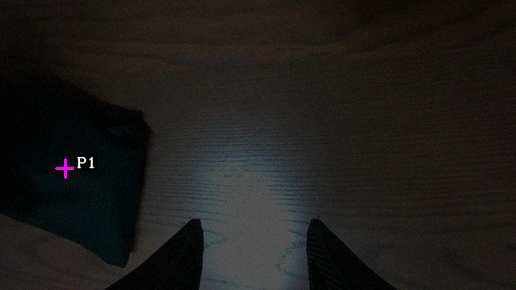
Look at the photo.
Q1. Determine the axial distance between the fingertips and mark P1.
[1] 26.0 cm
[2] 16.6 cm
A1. 2

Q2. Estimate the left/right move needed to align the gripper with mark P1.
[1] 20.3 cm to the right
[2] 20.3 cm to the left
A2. 2

